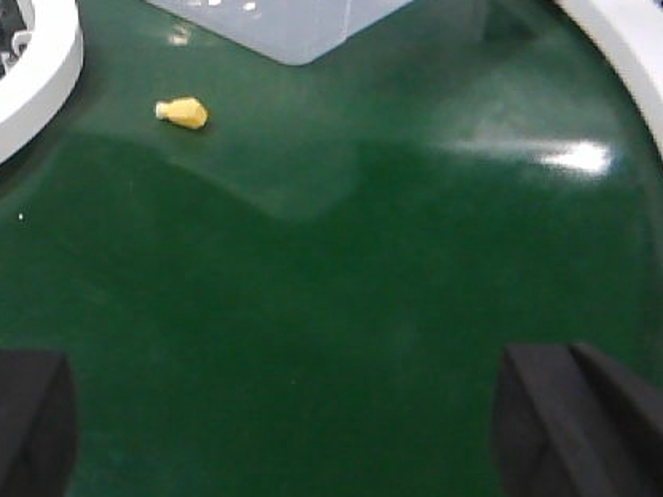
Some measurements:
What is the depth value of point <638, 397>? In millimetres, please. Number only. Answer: 108
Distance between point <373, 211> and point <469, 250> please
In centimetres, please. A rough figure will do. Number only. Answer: 8
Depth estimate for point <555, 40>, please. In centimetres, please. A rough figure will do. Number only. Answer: 77
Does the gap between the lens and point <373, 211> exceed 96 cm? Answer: nope
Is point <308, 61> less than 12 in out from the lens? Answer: nope
